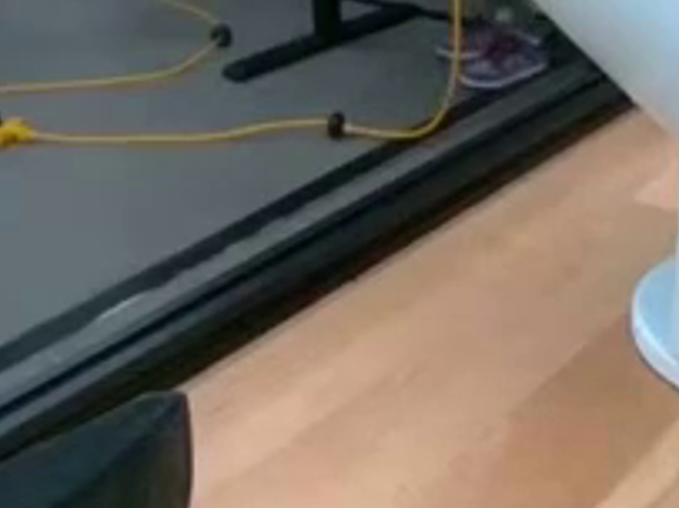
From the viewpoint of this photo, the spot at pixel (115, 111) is 2.39 meters away.
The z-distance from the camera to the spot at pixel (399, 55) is 2.63 meters.
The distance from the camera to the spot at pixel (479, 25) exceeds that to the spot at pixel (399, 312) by 2.05 meters.
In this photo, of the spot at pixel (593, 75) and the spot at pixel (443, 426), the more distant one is the spot at pixel (593, 75).
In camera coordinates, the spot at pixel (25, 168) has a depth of 2.20 meters.
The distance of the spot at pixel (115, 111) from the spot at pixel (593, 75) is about 1.92 meters.
